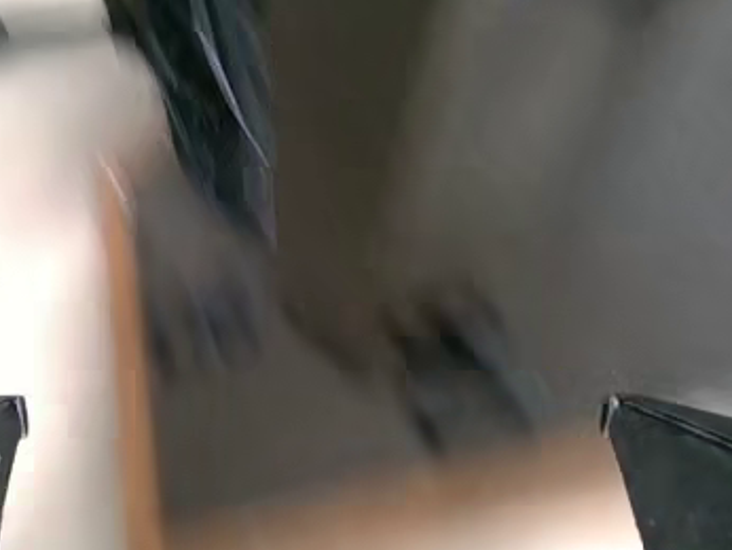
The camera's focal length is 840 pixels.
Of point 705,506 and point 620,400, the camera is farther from point 620,400.
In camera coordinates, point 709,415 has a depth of 0.092 metres.
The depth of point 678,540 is 0.090 metres.
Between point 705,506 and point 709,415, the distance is 0.010 metres.
